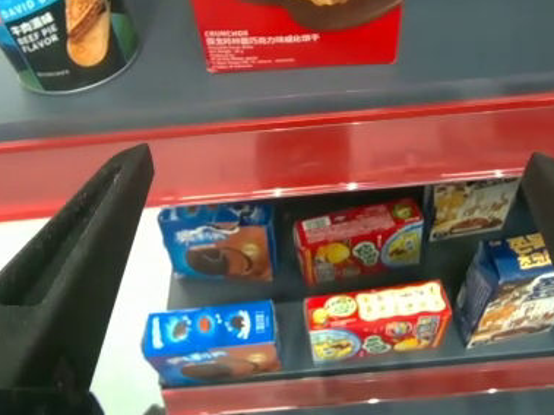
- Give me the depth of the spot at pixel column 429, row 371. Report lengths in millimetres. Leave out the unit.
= 517
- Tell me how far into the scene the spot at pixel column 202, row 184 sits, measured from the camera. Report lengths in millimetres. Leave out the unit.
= 243
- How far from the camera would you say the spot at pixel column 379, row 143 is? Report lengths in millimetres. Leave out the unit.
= 227
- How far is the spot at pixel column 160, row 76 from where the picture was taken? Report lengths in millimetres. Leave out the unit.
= 249
